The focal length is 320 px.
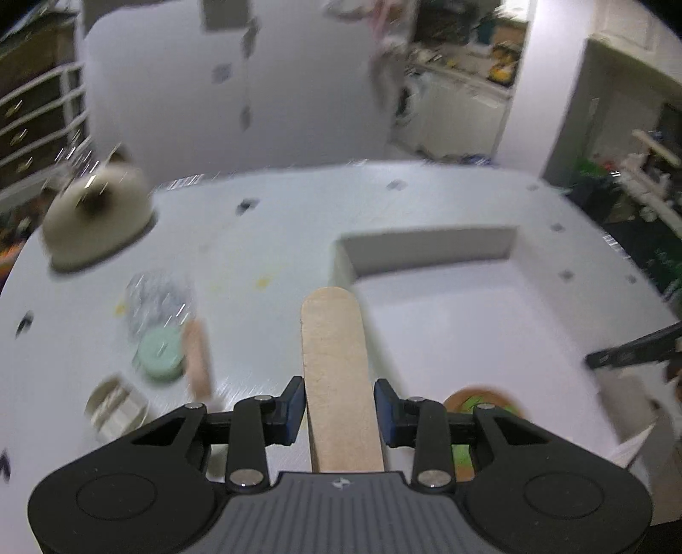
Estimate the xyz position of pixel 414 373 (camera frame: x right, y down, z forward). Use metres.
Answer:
(0.065, 0.054, 0.268)

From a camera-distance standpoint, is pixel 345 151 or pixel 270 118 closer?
pixel 270 118

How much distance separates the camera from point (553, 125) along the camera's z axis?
127.5cm

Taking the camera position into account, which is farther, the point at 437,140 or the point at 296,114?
the point at 437,140

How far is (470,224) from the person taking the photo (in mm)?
459

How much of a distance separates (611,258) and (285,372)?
2.250 ft

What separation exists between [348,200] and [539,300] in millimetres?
307

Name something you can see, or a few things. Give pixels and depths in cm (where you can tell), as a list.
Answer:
- shallow white open box [431,243]: 35.0 cm
- green cartoon bear [474,400]

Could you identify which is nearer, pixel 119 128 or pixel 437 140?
pixel 119 128

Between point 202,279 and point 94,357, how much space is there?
143mm

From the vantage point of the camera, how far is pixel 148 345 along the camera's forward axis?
242 mm

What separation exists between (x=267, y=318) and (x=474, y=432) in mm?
235

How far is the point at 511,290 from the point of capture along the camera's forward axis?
1.188ft

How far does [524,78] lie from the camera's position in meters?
1.302

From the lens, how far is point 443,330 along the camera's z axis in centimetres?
30.5

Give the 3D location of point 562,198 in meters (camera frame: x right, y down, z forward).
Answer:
(0.588, -0.298, 0.653)

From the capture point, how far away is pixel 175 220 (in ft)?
1.267

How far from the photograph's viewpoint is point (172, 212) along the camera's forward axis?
0.400m
